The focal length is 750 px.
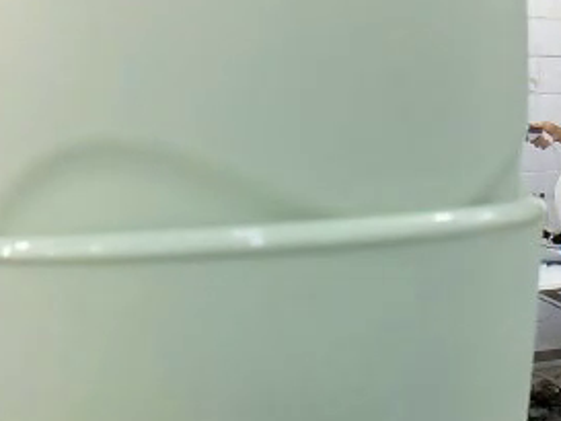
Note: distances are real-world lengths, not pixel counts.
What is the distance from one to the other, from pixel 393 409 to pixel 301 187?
0.023 meters

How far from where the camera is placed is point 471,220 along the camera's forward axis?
7.1 centimetres

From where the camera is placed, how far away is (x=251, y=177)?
0.213 feet

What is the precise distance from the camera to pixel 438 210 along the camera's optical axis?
7.0 cm

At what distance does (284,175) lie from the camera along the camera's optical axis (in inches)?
2.56

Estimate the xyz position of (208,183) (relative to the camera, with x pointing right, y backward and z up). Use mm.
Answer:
(-6, -65, 2)

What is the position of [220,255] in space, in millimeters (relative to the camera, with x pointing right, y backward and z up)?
(-5, -64, -4)

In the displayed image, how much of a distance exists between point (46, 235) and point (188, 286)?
1.6 cm

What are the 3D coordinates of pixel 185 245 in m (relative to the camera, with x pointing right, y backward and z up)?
(-0.008, -0.064, -0.003)

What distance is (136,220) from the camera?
6.6 cm

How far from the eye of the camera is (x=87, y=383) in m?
0.069

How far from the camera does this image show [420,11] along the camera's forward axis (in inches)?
2.65

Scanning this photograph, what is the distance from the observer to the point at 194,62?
64mm

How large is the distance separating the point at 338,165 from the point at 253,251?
0.011m

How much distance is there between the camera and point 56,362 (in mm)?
69
